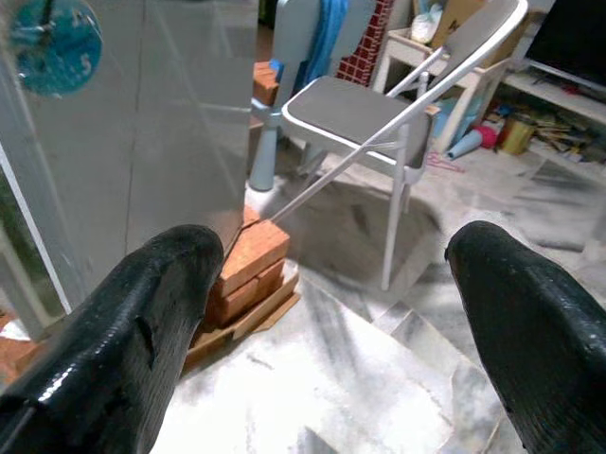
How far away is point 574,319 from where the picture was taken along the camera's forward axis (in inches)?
2.40

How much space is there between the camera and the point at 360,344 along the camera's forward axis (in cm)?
94.3

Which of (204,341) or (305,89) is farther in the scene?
(305,89)

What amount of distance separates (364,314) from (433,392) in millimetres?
243

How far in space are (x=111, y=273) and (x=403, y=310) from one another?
1048mm

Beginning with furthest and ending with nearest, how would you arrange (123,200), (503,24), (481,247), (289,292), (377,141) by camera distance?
1. (289,292)
2. (377,141)
3. (503,24)
4. (123,200)
5. (481,247)

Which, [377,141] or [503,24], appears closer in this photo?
[503,24]

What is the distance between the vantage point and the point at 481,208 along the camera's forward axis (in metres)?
1.48

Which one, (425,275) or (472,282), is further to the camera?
(425,275)

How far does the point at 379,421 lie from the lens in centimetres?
81.9

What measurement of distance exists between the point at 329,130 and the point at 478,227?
832 millimetres

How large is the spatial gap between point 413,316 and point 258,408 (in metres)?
0.47

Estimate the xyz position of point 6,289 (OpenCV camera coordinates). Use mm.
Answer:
(-379, 85, 488)

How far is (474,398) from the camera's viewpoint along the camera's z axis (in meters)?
0.89

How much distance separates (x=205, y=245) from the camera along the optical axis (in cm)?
9.2

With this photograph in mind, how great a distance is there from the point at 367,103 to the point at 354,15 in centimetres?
26.1

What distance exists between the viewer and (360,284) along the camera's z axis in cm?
108.5

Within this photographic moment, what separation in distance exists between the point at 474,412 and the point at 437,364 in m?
0.12

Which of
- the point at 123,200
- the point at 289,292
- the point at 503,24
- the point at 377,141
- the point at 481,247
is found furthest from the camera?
the point at 289,292

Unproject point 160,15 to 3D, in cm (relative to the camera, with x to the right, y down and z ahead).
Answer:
(-16.4, -23.9, 43.9)

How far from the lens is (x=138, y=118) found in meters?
0.47

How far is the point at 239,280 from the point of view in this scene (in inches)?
32.50

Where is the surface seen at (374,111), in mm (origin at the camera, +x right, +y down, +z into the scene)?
(190, -298, 1020)
